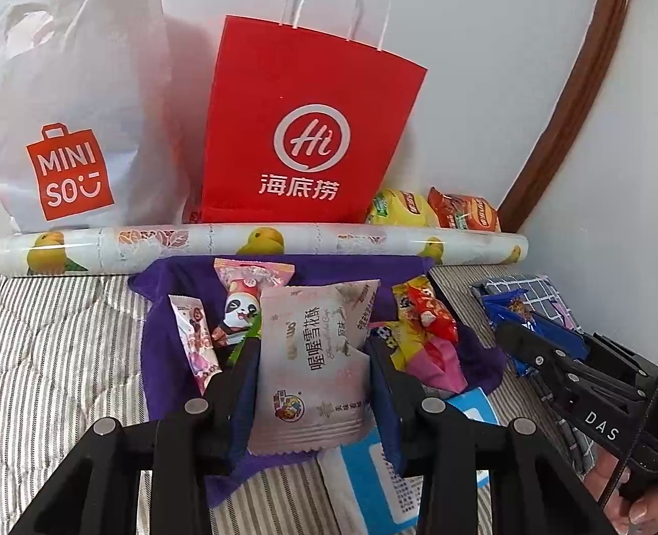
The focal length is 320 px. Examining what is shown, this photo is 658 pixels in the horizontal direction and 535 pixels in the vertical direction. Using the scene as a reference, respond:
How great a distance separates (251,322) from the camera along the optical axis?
260 mm

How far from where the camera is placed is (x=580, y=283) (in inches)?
21.39

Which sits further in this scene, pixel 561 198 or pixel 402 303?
pixel 561 198

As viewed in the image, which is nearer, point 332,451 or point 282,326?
point 282,326

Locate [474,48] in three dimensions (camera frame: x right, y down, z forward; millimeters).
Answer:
(246, -357, 385)

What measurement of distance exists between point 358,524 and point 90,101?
1.275 feet

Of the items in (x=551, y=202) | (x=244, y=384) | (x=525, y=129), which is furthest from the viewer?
(x=551, y=202)

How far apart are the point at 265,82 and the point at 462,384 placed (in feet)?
1.103

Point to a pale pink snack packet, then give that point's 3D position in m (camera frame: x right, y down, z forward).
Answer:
(309, 361), at (-0.006, 0.031, 0.100)

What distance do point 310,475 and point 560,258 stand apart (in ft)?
2.305

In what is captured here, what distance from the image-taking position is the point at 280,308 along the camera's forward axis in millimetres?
109

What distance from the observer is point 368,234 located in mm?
395

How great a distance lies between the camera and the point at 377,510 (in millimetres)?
161

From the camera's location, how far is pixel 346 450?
0.624 ft

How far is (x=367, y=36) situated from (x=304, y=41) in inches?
6.37

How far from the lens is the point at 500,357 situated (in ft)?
1.040

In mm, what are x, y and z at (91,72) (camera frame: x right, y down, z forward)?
(-191, -161, 163)

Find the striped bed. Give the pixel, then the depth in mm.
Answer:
[53, 351], 207 mm

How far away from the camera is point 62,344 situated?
0.713 feet
